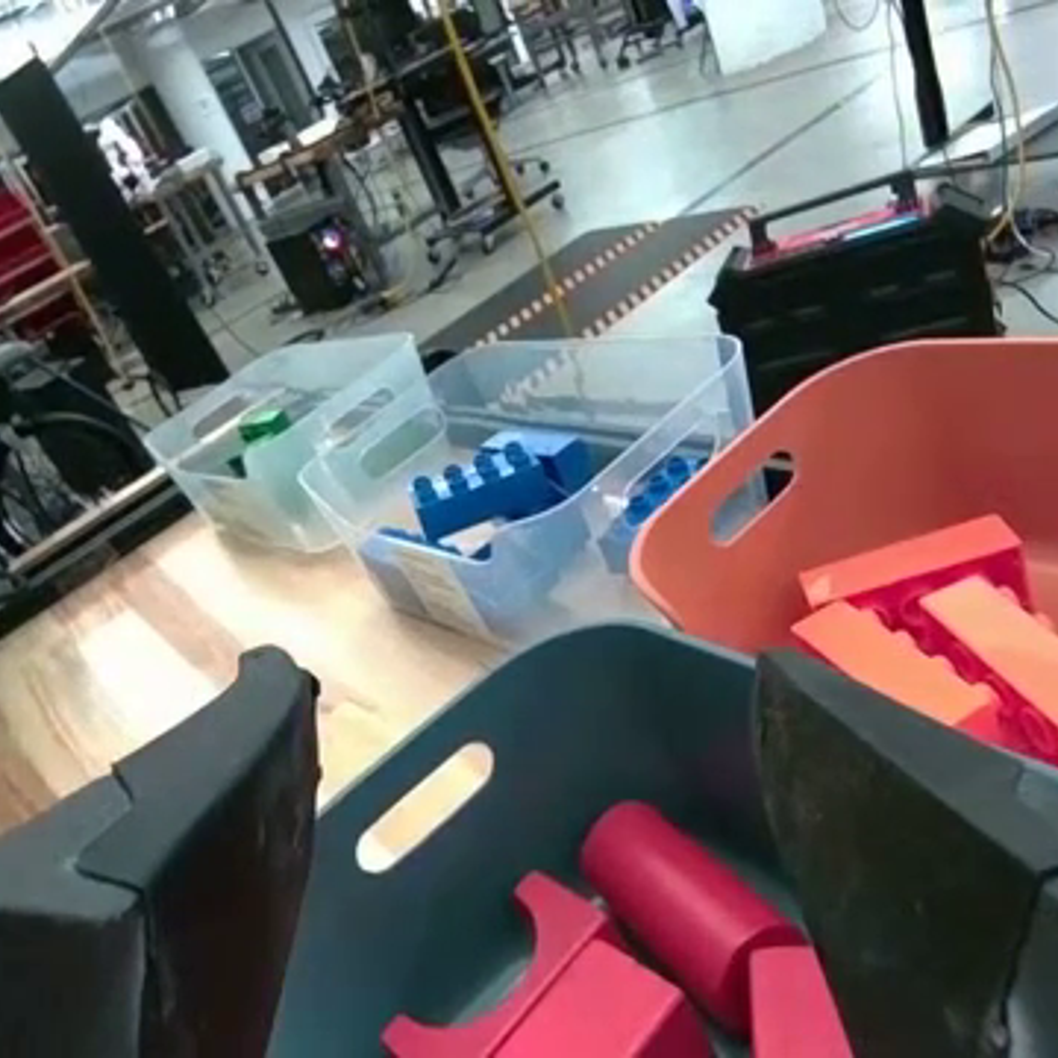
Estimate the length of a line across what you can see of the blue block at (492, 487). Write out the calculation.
Actual span ~ 6.4 cm
Endpoints: (415, 511), (542, 473)
Apparent span = sqrt((542 - 415)**2 + (511 - 473)**2) = 133 px
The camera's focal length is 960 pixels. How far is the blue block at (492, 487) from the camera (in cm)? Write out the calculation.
Distance from the camera = focal length * actual span / apparent span = 960 * 6.4 / 133 = 46.2 cm
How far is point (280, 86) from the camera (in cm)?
484.3
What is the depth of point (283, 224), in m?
4.948
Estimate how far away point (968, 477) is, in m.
0.332
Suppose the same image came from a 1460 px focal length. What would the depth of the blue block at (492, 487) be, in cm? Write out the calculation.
Distance from the camera = focal length * actual span / apparent span = 1460 * 6.4 / 133 = 70.3 cm
